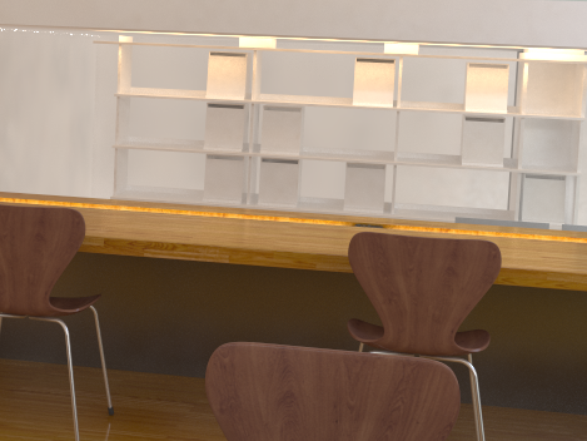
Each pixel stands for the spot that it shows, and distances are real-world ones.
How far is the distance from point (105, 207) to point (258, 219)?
1.80ft

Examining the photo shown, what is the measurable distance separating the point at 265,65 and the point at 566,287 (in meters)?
8.18

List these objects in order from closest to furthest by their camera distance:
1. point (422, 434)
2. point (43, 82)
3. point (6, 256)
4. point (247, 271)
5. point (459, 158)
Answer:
point (422, 434) < point (6, 256) < point (247, 271) < point (459, 158) < point (43, 82)

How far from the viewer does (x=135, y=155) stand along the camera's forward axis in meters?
11.2

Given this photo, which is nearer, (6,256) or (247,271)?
(6,256)

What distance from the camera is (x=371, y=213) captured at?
6.92 metres

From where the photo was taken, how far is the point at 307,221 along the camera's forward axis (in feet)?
12.2

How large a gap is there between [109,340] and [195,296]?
1.17 feet

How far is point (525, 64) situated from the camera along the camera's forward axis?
6.71 m

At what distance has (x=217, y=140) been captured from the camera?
701cm

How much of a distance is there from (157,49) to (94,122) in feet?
3.27

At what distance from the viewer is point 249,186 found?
7003 mm

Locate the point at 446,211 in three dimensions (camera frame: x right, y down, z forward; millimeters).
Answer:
(966, -66, 7201)

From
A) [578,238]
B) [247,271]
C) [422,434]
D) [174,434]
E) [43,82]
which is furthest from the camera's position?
[43,82]

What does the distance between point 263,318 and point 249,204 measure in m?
3.15

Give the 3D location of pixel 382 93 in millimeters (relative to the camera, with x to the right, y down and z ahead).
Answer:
(545, -785, 6872)

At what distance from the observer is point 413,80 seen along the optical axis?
10876 mm

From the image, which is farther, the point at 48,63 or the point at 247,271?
the point at 48,63

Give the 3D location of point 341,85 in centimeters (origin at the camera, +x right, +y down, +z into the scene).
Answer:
(47, -133, 1095)

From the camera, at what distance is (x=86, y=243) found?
10.4ft

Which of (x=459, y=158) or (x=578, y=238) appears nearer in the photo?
(x=578, y=238)

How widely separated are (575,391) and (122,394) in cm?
150

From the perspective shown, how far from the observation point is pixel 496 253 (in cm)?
291
